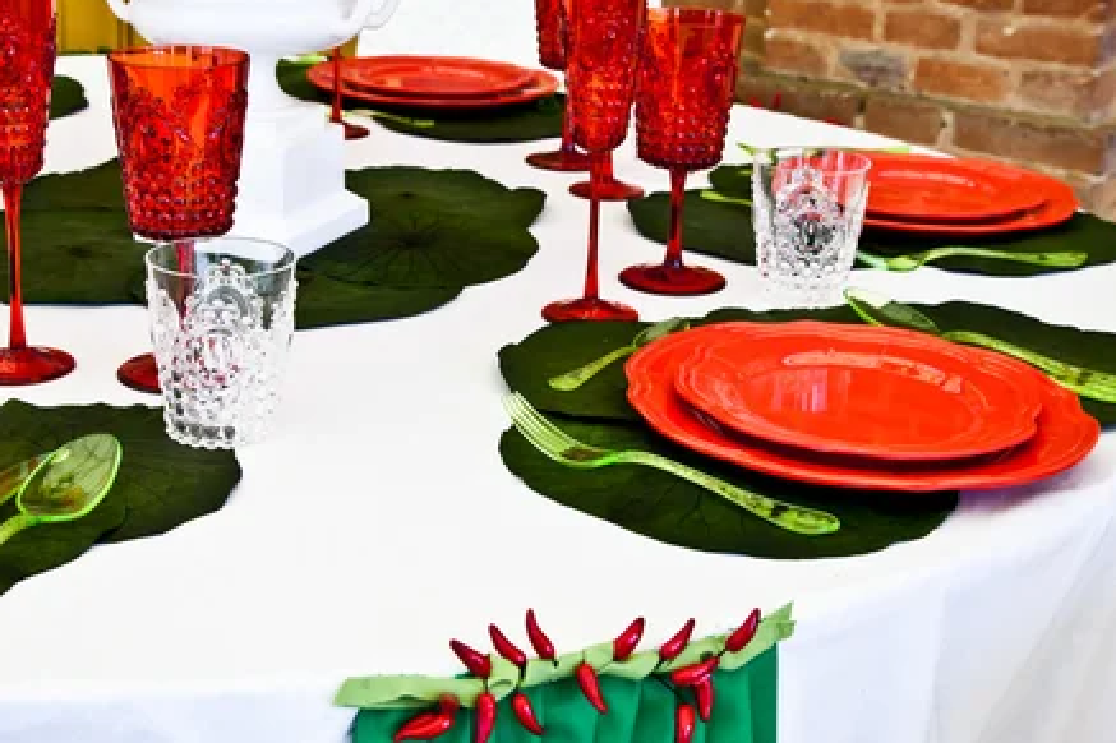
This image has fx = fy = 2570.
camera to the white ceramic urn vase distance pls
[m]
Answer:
1.79
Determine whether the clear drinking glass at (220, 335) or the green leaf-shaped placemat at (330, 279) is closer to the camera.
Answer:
clear drinking glass
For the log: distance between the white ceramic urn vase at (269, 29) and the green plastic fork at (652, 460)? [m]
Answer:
0.52
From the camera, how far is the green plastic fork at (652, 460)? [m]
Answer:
1.41
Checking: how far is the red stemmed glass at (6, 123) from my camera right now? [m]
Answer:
1.54
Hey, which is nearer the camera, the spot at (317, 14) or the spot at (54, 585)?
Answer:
spot at (54, 585)
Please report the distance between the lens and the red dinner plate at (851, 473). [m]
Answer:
1.38
